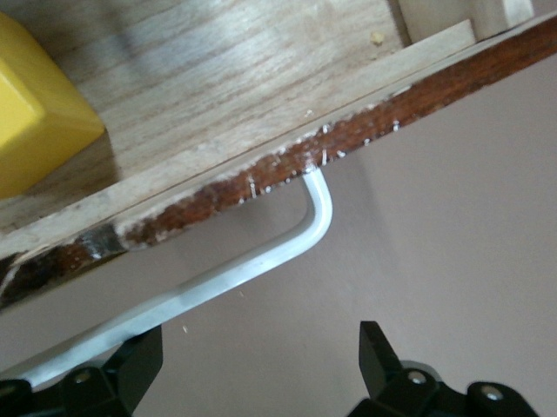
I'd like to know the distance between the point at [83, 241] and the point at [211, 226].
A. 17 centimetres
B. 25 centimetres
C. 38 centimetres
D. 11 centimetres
A. 17 centimetres
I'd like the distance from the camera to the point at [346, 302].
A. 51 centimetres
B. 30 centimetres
B. 30 centimetres
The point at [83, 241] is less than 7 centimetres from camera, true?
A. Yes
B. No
B. No
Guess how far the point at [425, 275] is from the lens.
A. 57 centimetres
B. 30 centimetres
B. 30 centimetres
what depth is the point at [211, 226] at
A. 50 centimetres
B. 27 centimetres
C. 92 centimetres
B. 27 centimetres
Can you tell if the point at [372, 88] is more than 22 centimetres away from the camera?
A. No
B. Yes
A. No
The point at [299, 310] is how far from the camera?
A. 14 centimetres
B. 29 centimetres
B. 29 centimetres
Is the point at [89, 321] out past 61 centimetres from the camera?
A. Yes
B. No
B. No
